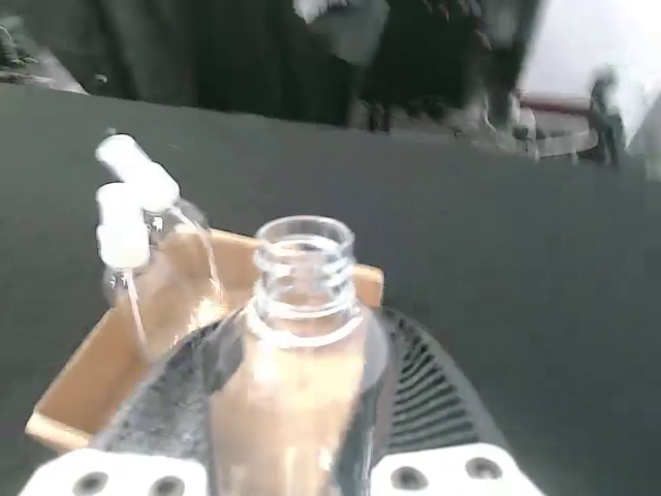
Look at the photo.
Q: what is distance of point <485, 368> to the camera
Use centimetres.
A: The estimated depth of point <485, 368> from the camera is 30.2 centimetres.
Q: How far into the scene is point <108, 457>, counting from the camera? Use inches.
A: From where the picture was taken, point <108, 457> is about 3.0 inches away.
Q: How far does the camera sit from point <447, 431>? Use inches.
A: The camera is separated from point <447, 431> by 3.3 inches.
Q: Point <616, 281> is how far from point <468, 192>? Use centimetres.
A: The distance separating point <468, 192> and point <616, 281> is roughly 13.1 centimetres.
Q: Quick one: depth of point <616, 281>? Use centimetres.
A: The camera sees point <616, 281> at a depth of 34.3 centimetres.
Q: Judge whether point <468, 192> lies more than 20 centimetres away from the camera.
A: Yep
